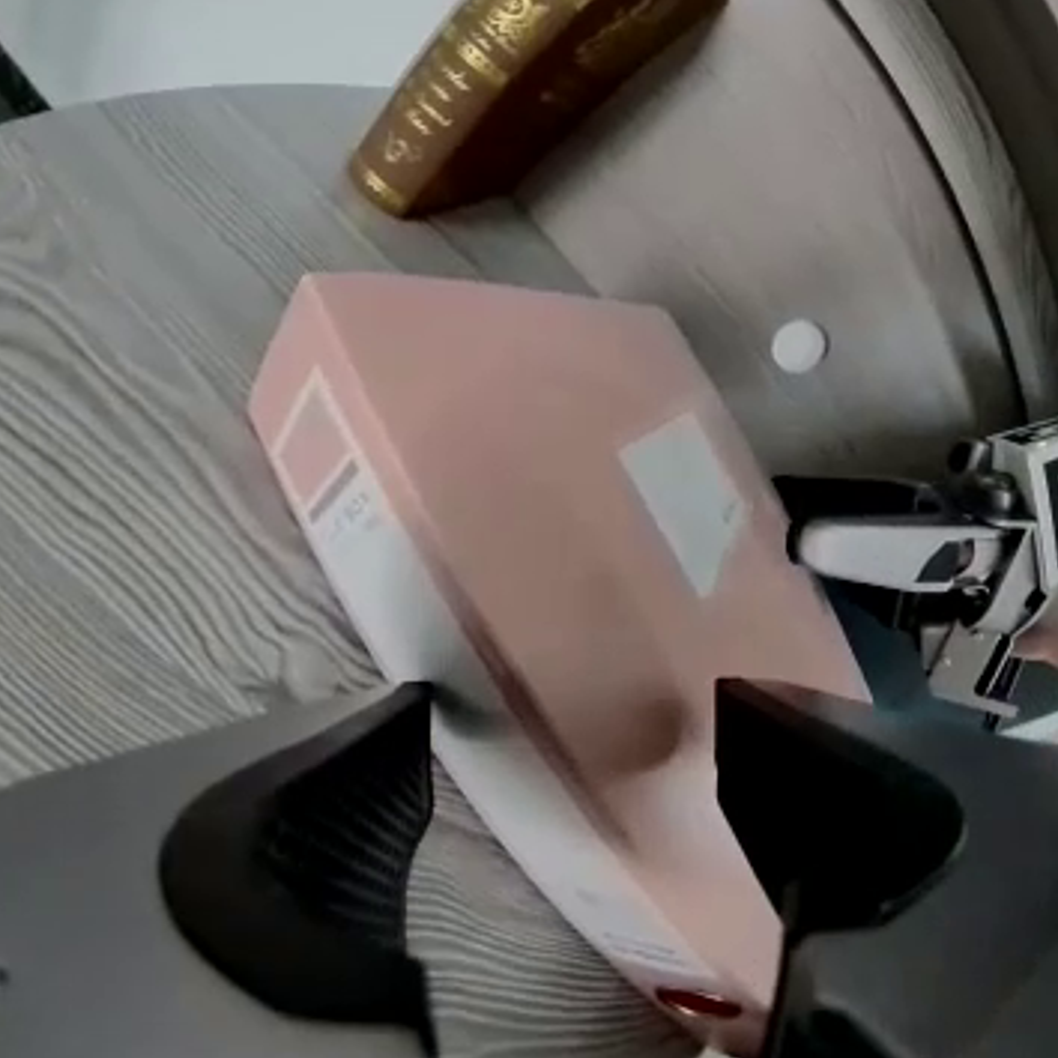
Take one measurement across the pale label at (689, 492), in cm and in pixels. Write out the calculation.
Physical size ≈ 5.7 cm
Endpoints: (655, 431), (727, 561)
Size in the image = sqrt((727 - 655)^2 + (561 - 431)^2) = 149 px
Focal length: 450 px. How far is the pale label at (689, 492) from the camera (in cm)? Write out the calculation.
Distance = focal length * physical size / size in the image = 450 * 5.7 / 149 = 17.2 cm
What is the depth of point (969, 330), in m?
0.302
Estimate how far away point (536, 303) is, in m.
0.150
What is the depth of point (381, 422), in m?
0.087
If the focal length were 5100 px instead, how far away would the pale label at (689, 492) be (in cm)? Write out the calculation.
Distance = focal length * physical size / size in the image = 5100 * 5.7 / 149 = 195.1 cm
